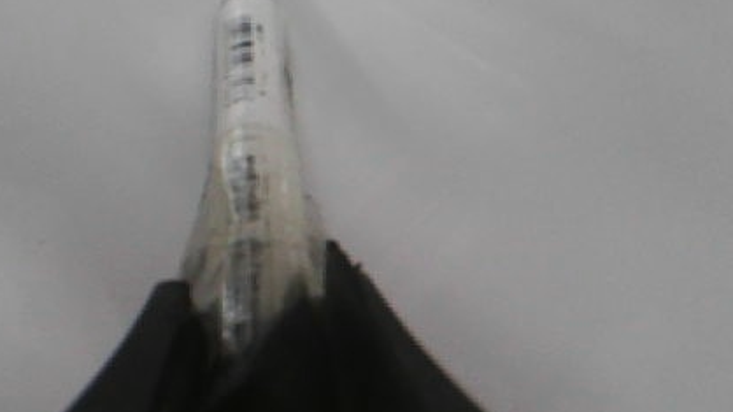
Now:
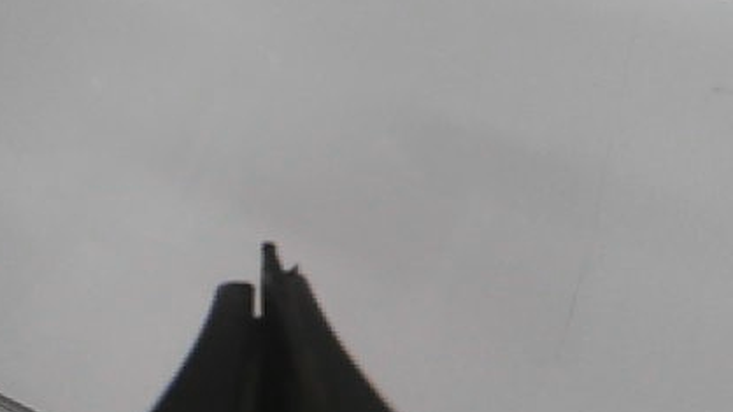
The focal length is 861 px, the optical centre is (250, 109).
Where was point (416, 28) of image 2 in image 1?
out of view
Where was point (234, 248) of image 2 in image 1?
out of view
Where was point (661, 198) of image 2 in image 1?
out of view
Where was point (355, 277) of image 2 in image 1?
out of view
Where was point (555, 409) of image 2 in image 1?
out of view
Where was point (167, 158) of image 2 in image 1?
out of view
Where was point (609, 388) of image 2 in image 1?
out of view
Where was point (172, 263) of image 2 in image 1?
out of view
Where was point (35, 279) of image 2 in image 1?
out of view
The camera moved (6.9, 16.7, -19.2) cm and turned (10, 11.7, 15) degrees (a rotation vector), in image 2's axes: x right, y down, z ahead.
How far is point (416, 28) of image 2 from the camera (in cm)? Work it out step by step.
Match in image 1: out of view, so can't triangulate
Depth ≈ 33.6 cm
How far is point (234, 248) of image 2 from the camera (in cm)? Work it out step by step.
Match in image 1: out of view, so can't triangulate
Depth ≈ 37.7 cm
